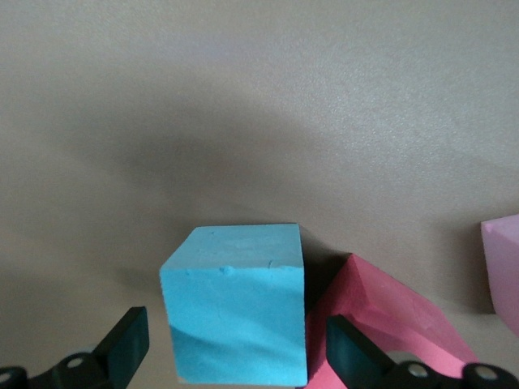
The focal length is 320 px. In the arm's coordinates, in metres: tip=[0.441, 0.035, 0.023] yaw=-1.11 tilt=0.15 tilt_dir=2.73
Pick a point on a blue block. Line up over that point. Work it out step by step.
Blue block: pixel (233, 279)
Where the gripper would land: (240, 309)
Gap right in the image ~ 0.003 m
Gap up in the image ~ 0.033 m
Image right, in the arm's axes = (cos(yaw), sin(yaw)) = (cos(-1.11), sin(-1.11)) = (0.445, -0.896)
Image up, in the arm's axes = (-sin(yaw), cos(yaw)) = (0.896, 0.445)
Move = gap right * image right + gap up * image up = 0.003 * (0.445, -0.896) + 0.033 * (0.896, 0.445) = (0.031, 0.012) m
New position = tip + move = (0.441, 0.035) + (0.031, 0.012) = (0.472, 0.047) m
Length of the move = sqrt(0.031**2 + 0.012**2) = 0.033 m
Lined up to begin with (within 0.02 m)? 0.033 >= 0.02, so no
